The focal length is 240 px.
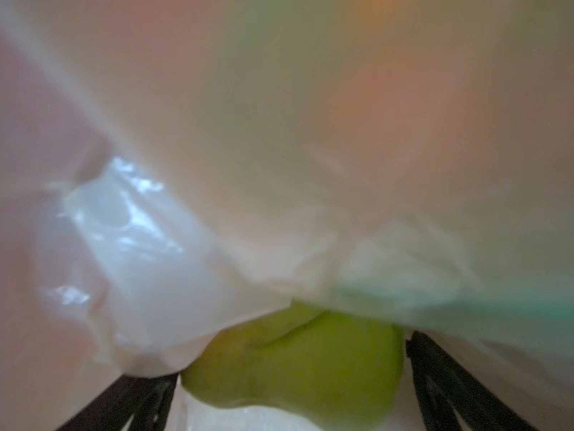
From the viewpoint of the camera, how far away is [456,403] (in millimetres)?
69

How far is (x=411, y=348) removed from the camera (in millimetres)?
92

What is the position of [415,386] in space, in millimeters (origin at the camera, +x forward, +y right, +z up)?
(92, 49, -61)

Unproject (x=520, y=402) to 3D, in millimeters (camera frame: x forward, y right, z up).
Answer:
(94, 92, -69)

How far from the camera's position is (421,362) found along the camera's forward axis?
0.086 m

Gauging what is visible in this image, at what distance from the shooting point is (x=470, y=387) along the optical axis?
0.066m

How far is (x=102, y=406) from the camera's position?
0.213ft

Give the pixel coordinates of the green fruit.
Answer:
[294,365]

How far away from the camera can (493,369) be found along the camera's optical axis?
0.330 feet

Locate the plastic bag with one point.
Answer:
[294,149]

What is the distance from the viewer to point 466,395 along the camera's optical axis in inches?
2.55

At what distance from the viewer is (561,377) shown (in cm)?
9.0
